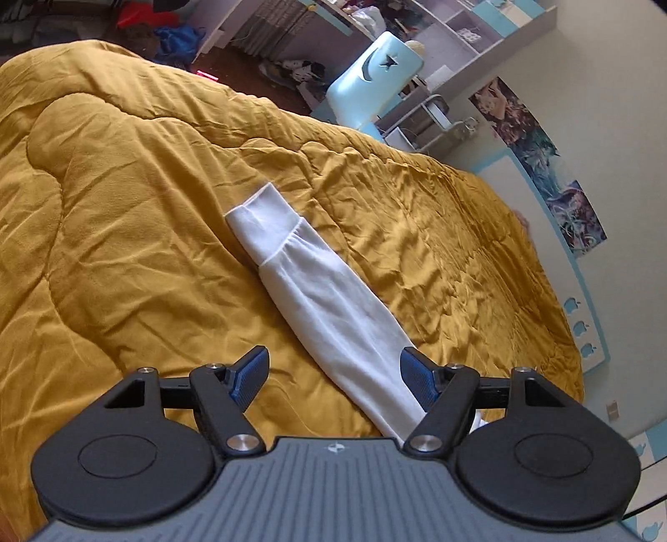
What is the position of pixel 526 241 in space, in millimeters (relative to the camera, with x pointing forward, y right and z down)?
(1354, 974, -186)

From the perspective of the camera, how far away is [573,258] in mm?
1447

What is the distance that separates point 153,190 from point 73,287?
9.9 centimetres

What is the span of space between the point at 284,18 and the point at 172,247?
2.026 meters

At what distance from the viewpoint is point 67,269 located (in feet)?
0.464

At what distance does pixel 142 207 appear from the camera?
7.64 inches

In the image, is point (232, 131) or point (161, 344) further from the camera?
point (232, 131)

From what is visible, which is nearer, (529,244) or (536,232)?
(529,244)

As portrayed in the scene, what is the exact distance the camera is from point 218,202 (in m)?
0.250

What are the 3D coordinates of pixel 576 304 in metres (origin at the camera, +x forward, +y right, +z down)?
(1.459, 1.463, 0.162)

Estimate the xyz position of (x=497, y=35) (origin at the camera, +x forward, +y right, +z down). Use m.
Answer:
(1.177, 0.927, -1.383)

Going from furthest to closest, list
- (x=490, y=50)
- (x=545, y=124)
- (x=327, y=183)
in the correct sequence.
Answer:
(x=545, y=124)
(x=490, y=50)
(x=327, y=183)

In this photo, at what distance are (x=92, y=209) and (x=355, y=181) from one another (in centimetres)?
38.4

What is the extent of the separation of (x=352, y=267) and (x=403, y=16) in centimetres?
221.3

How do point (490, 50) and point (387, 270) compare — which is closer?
point (387, 270)

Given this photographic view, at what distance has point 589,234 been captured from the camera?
1.382 metres

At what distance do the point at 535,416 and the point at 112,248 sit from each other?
9.16 inches

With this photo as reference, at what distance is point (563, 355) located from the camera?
1.311 metres

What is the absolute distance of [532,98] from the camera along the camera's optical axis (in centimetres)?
137.5

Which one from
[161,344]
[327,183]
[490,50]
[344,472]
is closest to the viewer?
[344,472]

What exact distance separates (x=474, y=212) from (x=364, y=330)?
1.148m

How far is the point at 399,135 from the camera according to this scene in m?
1.471

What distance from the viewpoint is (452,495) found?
0.142 feet
